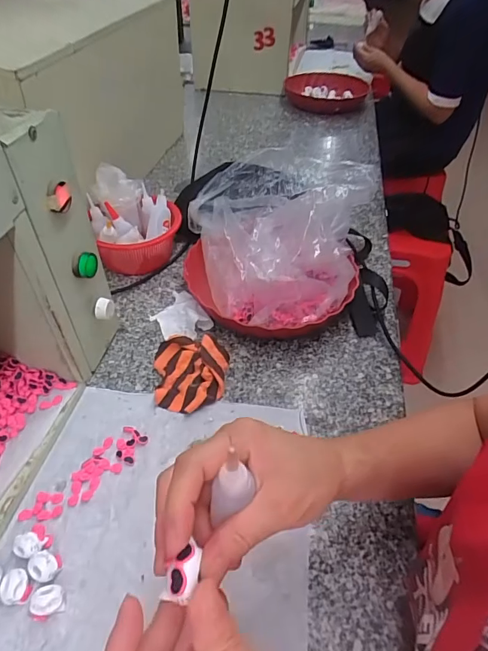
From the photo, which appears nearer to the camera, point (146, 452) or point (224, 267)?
point (146, 452)

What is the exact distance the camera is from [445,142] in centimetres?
133.2

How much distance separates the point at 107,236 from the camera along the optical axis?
603 millimetres

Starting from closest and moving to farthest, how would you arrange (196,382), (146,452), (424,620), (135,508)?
1. (424,620)
2. (135,508)
3. (146,452)
4. (196,382)

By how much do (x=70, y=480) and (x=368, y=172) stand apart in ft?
2.027

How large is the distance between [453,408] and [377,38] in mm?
1426

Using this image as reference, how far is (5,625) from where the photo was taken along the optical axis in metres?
0.344

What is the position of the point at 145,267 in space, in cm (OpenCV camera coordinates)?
(-15.6, -9.2, 66.4)

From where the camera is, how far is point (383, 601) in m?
0.361

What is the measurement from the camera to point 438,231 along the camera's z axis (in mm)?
1200

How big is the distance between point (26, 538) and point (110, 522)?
72 millimetres

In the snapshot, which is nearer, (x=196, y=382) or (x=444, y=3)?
(x=196, y=382)

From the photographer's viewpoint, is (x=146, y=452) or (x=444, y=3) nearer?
(x=146, y=452)

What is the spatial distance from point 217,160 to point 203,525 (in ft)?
2.855

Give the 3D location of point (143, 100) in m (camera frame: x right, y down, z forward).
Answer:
(-0.293, -0.654, 1.222)

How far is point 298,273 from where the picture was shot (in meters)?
0.527

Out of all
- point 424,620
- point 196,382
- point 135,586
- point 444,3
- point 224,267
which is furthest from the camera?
point 444,3

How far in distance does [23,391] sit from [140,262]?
267 millimetres

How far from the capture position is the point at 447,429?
1.117ft

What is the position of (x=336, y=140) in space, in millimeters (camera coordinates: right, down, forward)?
(235, -471, 1069)

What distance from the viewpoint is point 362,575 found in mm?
375

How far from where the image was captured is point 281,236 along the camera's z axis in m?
0.616

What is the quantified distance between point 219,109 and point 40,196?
898 millimetres
